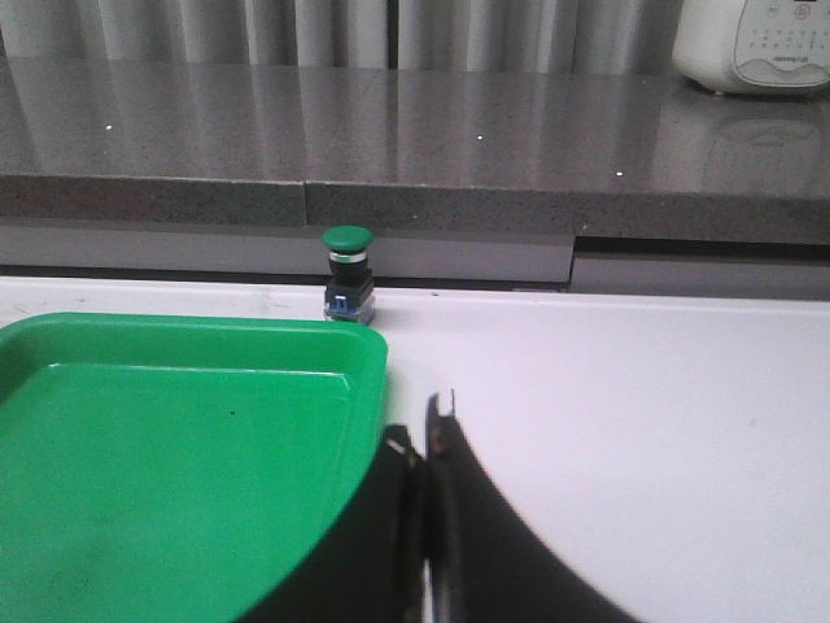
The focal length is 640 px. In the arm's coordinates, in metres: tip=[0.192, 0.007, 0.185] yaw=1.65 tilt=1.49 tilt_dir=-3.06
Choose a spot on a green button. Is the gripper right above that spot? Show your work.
Green button: at (348, 273)
Spot straight below the gripper: below the image
Gap right in the image ≈ -0.054 m
Gap up in the image ≈ 0.339 m
Image right, in the arm's axes = (cos(yaw), sin(yaw)) = (cos(1.65), sin(1.65)) = (-0.079, 0.997)
Image up, in the arm's axes = (-sin(yaw), cos(yaw)) = (-0.997, -0.079)
Move = gap right × image right + gap up × image up = -0.054 × (-0.079, 0.997) + 0.339 × (-0.997, -0.079) = (-0.334, -0.081) m
New position = tip + move = (0.192, 0.007) + (-0.334, -0.081) = (-0.142, -0.074) m
Length of the move = √((-0.334)² + (-0.081)²) = 0.344 m
Lined up (within 0.02 m)? 0.344 ≥ 0.02, so no
